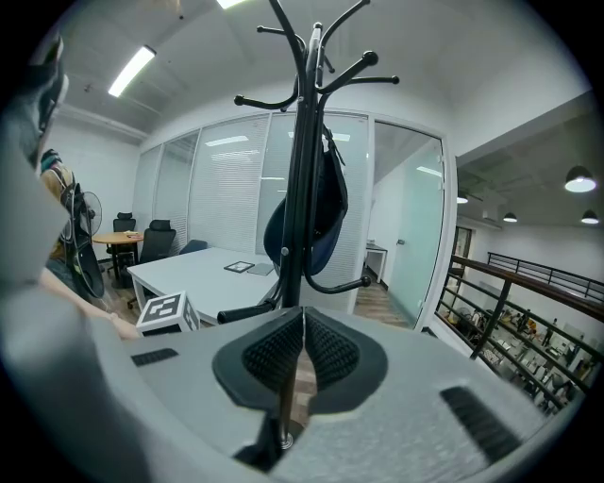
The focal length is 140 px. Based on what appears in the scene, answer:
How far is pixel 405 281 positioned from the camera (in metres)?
1.874

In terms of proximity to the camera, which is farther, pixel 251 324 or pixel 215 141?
pixel 215 141

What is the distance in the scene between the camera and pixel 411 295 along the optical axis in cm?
164.0

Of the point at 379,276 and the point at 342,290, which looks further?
the point at 379,276

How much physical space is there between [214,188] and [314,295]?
5.706ft

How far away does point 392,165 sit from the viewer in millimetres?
2165

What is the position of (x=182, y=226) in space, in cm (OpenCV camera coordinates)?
(-176.5, -15.8, 167.7)

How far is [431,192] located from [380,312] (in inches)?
70.15

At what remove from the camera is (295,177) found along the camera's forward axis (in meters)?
0.206

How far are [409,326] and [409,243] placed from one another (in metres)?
1.202

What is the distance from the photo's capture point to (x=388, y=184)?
2460 mm

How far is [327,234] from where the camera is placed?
248 millimetres

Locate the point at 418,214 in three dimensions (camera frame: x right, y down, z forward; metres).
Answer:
(1.590, -0.326, 1.671)

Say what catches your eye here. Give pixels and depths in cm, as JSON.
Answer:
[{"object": "bag", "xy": [320, 212], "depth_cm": 26.3}, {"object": "coat rack", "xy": [300, 160], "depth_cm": 20.3}]

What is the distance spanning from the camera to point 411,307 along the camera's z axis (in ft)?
5.234

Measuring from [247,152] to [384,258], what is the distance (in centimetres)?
312.1

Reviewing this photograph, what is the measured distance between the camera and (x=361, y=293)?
7.931 ft

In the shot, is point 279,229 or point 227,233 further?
point 227,233
